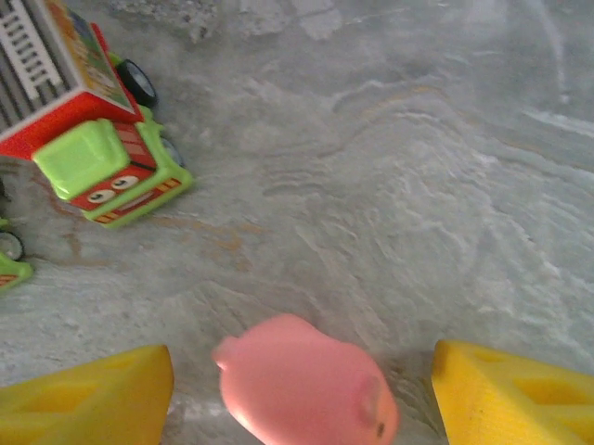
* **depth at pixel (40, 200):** 115 millimeters
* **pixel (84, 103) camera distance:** 77 millimeters
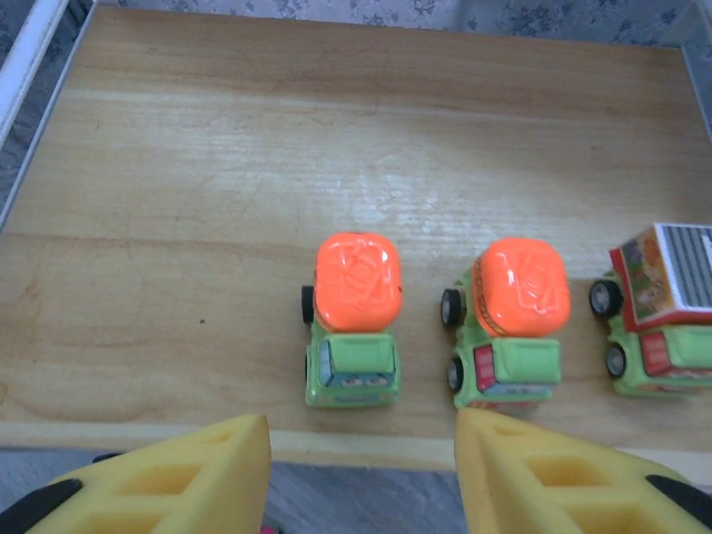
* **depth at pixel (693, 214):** 178 millimeters
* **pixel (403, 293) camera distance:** 160 millimeters
